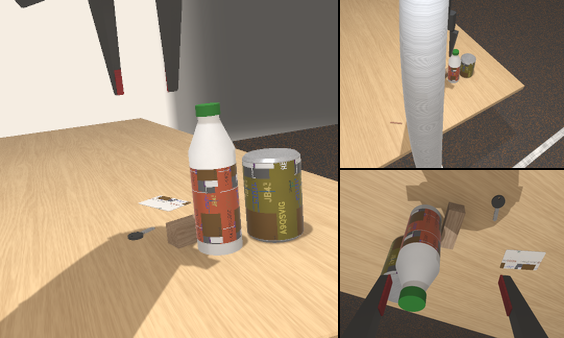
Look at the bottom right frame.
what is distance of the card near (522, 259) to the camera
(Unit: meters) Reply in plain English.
In this image, the depth of the card near (522, 259) is roughly 0.416 meters.

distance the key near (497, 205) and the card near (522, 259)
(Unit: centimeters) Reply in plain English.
The Euclidean distance from the key near (497, 205) to the card near (522, 259) measures 15.0 centimeters.

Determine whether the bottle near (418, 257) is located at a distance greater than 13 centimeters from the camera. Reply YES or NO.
YES

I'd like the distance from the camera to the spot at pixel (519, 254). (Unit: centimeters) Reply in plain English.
In camera coordinates, the spot at pixel (519, 254) has a depth of 40.6 centimeters.

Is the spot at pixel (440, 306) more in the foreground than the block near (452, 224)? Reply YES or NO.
NO

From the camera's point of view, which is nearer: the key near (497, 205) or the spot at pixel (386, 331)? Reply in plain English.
Weighing the key near (497, 205) against the spot at pixel (386, 331) for camera distance, the nearer is the key near (497, 205).

